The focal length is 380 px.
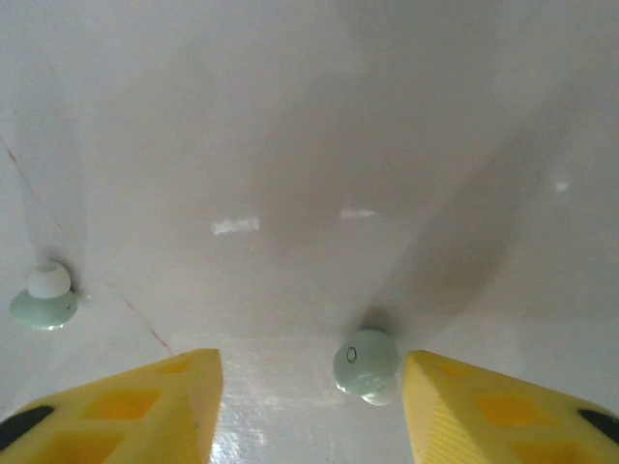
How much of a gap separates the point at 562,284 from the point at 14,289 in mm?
179

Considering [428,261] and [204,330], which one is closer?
[428,261]

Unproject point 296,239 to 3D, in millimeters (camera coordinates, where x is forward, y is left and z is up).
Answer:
(99, 3, -2)

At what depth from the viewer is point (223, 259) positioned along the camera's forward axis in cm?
10.9

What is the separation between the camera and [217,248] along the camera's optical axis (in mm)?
107

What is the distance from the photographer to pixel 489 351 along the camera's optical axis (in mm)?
104

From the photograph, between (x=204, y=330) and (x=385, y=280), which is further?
(x=204, y=330)

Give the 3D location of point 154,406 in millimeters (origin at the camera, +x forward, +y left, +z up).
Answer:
(65, 26, -30)

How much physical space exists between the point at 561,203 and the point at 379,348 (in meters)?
0.056

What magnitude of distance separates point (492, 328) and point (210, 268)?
3.15 inches

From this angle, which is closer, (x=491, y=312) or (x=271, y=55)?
(x=271, y=55)

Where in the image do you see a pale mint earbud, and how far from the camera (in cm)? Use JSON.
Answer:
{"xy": [365, 362], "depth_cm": 10.3}

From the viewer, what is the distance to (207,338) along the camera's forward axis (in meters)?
0.131

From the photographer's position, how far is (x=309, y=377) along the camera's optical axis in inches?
5.08

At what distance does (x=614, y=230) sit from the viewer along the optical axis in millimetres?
79

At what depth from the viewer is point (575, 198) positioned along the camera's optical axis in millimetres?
77

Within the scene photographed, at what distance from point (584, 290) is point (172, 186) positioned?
0.104m

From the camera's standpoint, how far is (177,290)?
121mm
